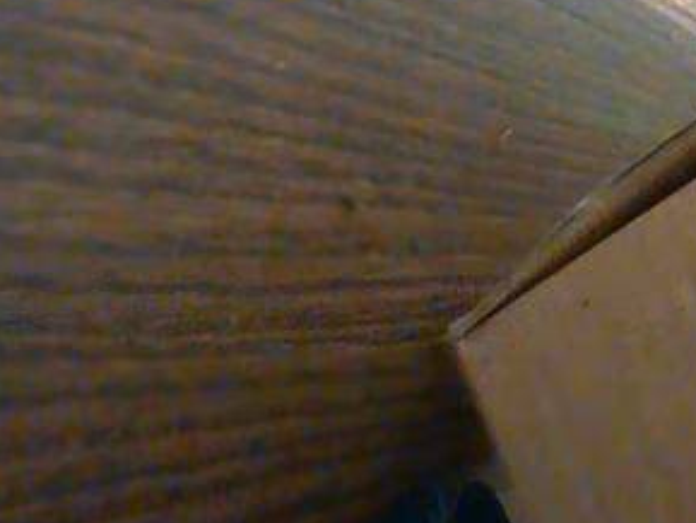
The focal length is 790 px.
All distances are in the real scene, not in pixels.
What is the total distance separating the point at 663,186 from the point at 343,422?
43mm

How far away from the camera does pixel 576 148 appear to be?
11.0cm

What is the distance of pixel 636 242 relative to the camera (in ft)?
0.231

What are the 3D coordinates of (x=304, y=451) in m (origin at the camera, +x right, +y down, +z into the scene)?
(-0.004, 0.020, 0.085)

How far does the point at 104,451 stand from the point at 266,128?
0.102 ft

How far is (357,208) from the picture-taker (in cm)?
8.3

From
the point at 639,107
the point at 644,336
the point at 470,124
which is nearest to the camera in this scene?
the point at 644,336

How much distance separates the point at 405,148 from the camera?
8.6cm

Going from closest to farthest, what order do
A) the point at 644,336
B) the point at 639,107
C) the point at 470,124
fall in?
the point at 644,336 < the point at 470,124 < the point at 639,107

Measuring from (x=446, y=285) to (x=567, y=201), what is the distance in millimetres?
27

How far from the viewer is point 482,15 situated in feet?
0.296

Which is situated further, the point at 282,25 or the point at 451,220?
the point at 451,220

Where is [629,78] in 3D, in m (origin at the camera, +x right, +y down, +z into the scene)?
(0.044, -0.029, 0.116)

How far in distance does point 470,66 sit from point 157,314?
4.6cm

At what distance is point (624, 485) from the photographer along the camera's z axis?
0.070 meters

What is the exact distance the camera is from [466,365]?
3.31 inches

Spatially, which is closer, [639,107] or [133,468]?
[133,468]

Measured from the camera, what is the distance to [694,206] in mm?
67

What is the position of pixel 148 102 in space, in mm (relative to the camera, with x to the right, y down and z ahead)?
(-16, -13, 65)

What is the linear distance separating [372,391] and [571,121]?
0.048 m

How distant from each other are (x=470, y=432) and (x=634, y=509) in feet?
0.124

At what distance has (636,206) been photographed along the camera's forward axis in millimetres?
71

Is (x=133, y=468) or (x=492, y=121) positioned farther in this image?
(x=492, y=121)
